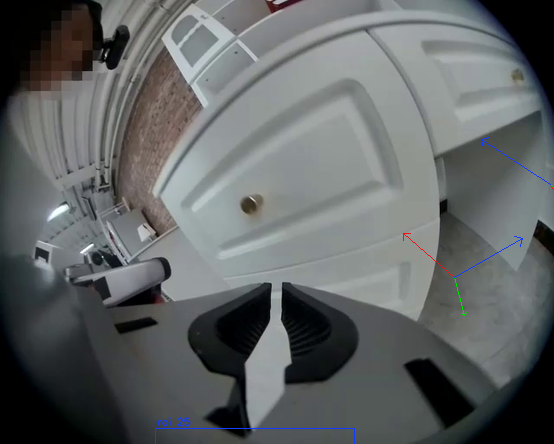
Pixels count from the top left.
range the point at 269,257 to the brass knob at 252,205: 94 millimeters
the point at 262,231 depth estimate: 176 millimeters
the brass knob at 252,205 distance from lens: 131 millimeters
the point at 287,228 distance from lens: 161 millimeters
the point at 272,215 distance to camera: 158 millimeters
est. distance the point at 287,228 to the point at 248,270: 116 millimeters
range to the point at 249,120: 112 millimeters
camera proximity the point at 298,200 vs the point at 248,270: the point at 298,200
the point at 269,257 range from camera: 191 millimeters
